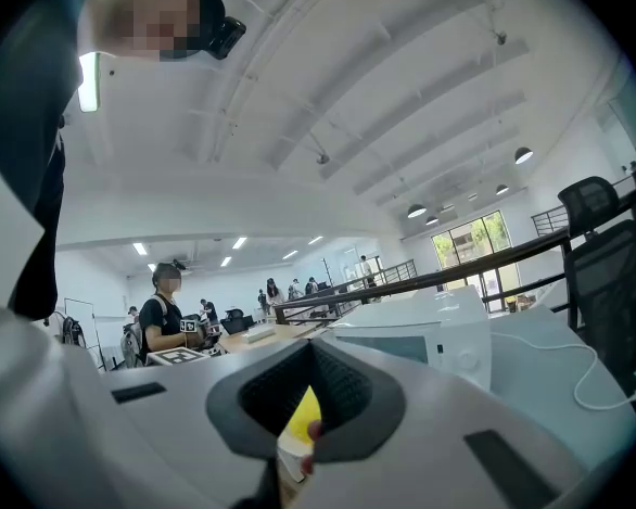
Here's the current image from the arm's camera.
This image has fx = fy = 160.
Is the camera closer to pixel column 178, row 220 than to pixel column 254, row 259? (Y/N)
Y.

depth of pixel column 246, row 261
Approximately 16.0 feet.

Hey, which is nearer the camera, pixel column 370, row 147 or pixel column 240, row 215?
Pixel column 240, row 215.

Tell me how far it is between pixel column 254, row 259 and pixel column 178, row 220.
Approximately 10.6 feet.

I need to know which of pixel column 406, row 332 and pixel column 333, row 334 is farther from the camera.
Pixel column 333, row 334.

